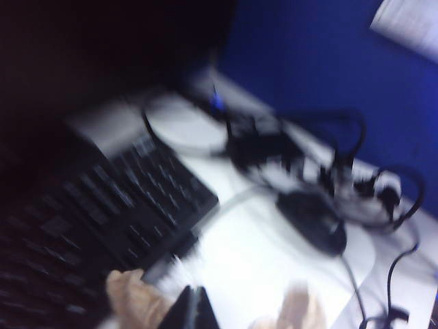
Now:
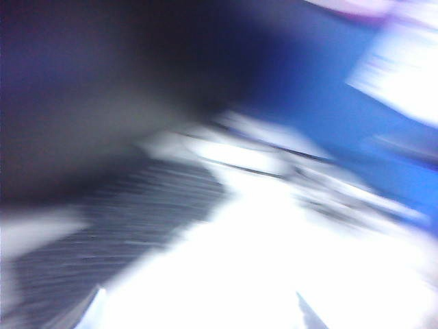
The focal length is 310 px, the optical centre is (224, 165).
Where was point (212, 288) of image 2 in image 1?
out of view
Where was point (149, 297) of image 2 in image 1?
out of view
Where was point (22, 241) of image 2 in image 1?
out of view
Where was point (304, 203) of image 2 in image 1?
[260, 189]
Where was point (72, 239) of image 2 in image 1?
out of view
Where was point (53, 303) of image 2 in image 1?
out of view
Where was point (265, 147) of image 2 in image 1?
[199, 109]
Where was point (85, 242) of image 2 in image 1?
out of view
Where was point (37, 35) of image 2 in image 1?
out of view
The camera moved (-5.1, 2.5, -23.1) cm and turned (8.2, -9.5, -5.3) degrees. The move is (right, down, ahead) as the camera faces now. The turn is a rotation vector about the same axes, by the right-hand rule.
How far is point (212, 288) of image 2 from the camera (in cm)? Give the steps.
In image 1: out of view, so can't triangulate
Depth: about 50.1 cm
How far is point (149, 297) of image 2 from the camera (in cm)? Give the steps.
In image 1: out of view, so can't triangulate
Depth: about 47.5 cm
